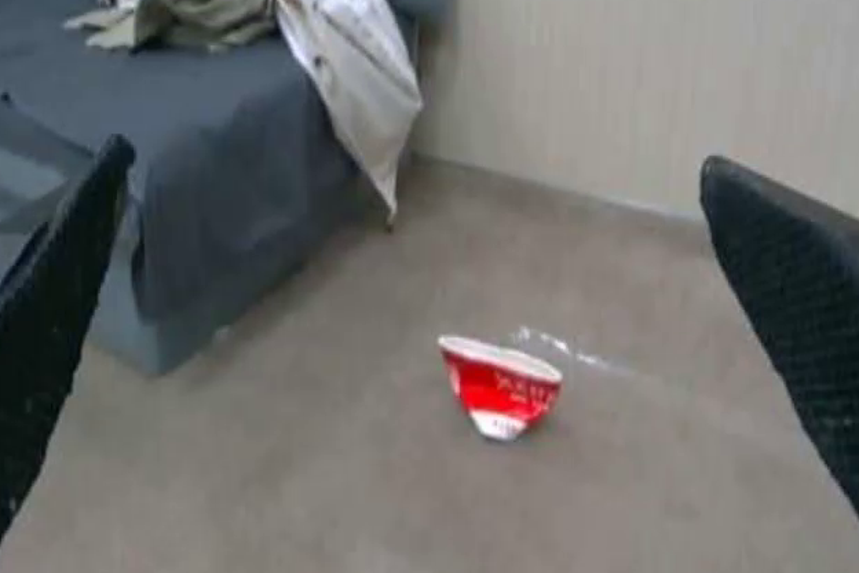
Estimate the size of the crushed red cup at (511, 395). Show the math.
Physical span ≈ 12.8 cm
Edge pixels: (450, 380), (552, 405)
Apparent span = √((552 - 450)² + (405 - 380)²) = 105 px
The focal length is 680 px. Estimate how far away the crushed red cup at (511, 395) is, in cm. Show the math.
Distance from the camera = focal length × physical span / apparent span = 680 × 12.8 / 105 = 82.9 cm
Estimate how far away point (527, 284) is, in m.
1.112
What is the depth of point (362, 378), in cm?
94.8
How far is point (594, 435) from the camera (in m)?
0.843
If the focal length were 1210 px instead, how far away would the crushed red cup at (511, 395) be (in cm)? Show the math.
Distance from the camera = focal length × physical span / apparent span = 1210 × 12.8 / 105 = 147.5 cm
